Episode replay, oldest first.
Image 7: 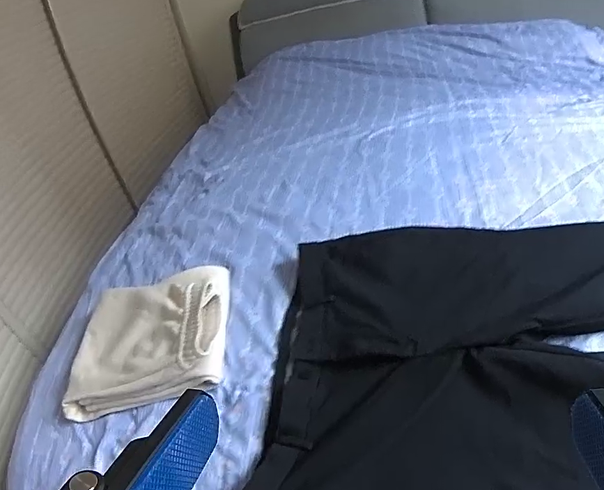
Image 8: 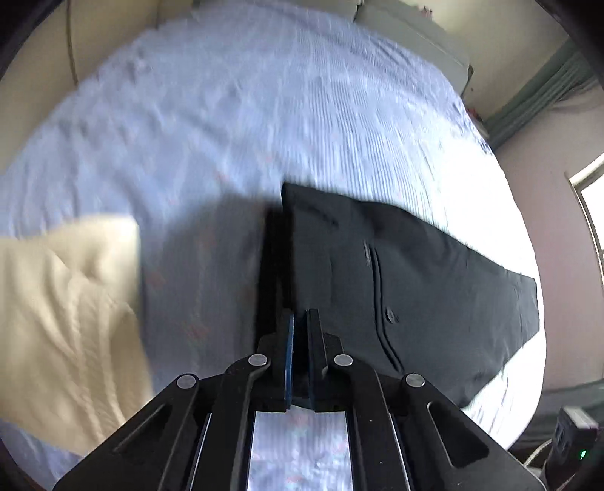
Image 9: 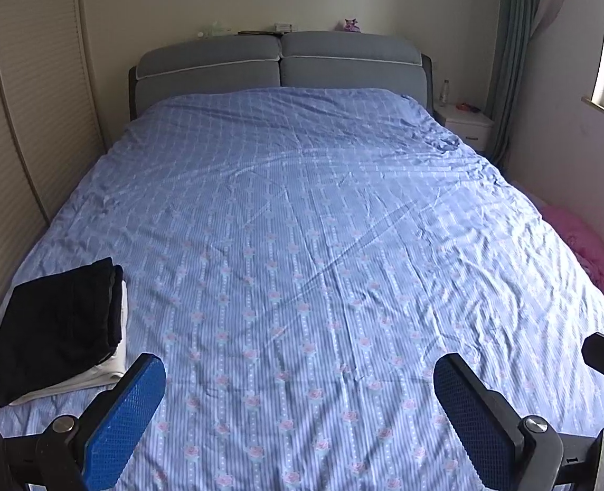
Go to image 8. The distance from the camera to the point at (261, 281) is 224 millimetres.
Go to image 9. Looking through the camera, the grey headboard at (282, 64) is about 1692 millimetres away.
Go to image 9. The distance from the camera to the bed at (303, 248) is 692 millimetres.
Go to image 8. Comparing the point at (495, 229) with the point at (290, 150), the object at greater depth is the point at (495, 229).
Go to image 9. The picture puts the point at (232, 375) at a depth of 453 millimetres.
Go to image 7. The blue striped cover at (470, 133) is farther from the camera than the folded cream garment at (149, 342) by 265 millimetres.
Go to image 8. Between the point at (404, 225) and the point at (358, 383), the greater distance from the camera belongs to the point at (404, 225).
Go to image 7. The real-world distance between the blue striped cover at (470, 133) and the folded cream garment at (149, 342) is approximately 805 millimetres.
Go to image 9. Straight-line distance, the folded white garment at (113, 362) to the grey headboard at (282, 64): 1786 millimetres.
